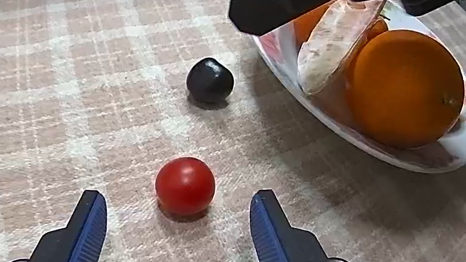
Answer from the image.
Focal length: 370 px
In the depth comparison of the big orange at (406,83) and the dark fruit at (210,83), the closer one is the big orange.
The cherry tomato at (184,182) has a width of 24 mm.
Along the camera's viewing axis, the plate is 170 mm out.
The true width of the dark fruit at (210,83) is 24 mm.
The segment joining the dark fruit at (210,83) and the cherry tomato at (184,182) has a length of 64 mm.
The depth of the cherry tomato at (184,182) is 144 mm.
